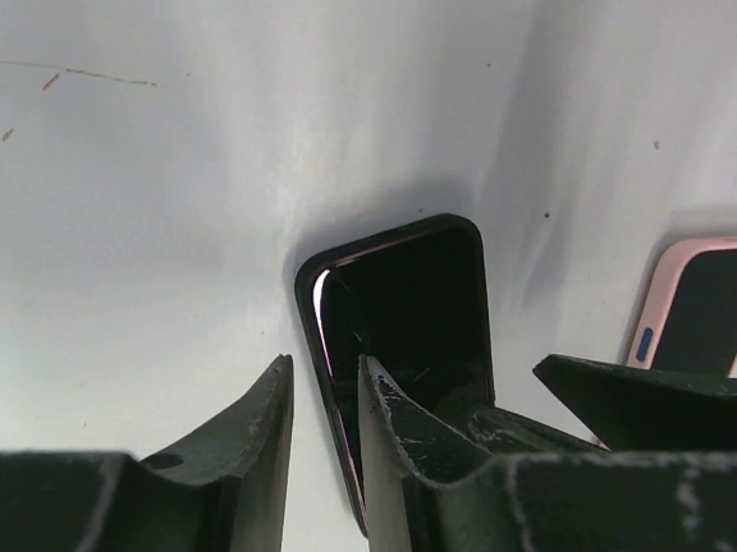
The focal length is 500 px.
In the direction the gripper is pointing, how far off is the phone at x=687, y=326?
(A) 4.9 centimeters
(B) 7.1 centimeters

(B) 7.1 centimeters

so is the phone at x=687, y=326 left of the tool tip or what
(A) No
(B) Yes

(A) No

